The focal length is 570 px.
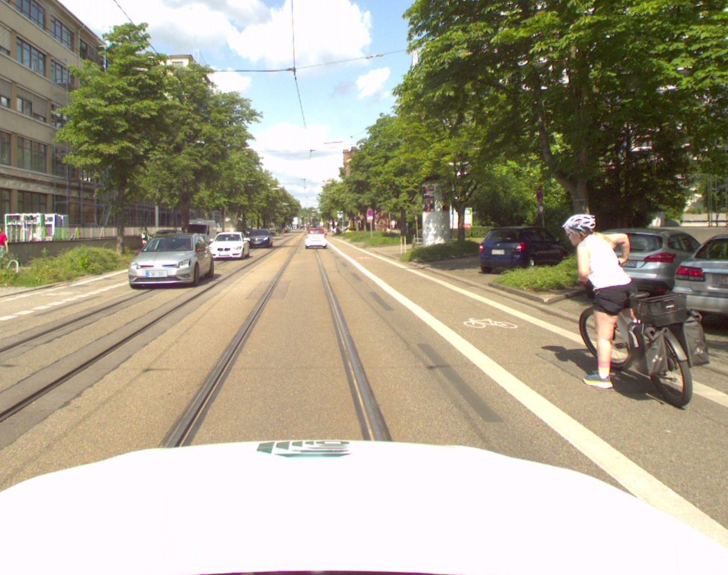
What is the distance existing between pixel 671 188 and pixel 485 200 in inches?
538

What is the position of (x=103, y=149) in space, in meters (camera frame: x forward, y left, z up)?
(22.27, 10.97, 5.68)

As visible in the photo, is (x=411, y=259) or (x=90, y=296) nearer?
(x=90, y=296)

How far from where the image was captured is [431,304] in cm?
1155

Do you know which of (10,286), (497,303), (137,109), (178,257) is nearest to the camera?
(497,303)

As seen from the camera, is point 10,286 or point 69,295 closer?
point 69,295

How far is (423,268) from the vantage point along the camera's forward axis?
22.4 meters

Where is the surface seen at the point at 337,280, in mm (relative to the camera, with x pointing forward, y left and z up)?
(16496, 810, 227)

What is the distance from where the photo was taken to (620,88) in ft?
59.4

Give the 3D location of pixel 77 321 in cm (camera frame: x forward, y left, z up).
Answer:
(928, 489, -59)

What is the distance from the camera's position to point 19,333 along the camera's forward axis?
8.11m

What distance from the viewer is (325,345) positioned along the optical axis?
7444mm

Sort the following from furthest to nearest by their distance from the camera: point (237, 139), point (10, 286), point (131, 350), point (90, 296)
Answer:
point (237, 139), point (10, 286), point (90, 296), point (131, 350)

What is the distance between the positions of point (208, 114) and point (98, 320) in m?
34.6

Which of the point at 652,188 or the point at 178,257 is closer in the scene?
the point at 178,257

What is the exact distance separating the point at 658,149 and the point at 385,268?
33.0 ft

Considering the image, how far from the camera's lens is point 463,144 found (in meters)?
27.6

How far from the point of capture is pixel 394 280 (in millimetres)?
16744

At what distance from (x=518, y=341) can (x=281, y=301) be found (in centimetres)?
518

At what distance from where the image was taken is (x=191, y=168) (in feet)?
115

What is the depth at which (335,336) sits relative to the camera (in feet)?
26.5

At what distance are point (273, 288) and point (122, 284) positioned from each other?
4811 millimetres

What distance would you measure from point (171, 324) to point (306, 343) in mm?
2575
